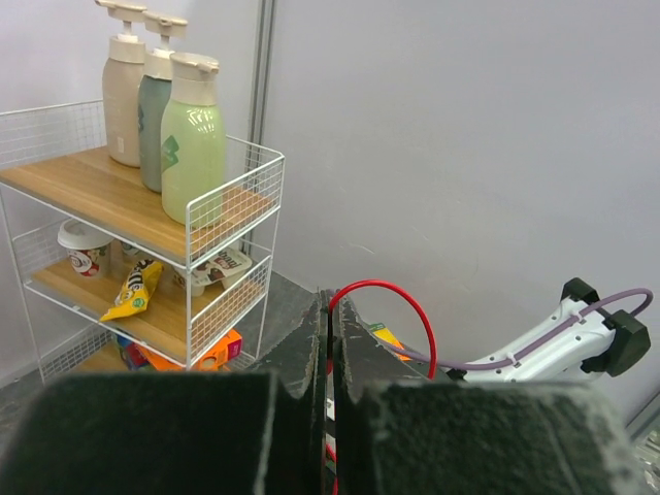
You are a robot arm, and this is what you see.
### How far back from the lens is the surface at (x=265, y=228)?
113.8 cm.

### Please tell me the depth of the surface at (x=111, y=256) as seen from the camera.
62.2 cm.

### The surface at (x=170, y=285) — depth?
61.6 cm.

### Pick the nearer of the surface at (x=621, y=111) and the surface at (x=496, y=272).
The surface at (x=621, y=111).

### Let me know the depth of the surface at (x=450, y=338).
96.0 cm.

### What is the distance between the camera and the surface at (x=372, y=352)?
9.0 cm.

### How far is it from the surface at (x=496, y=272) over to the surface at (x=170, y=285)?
63.3 cm.

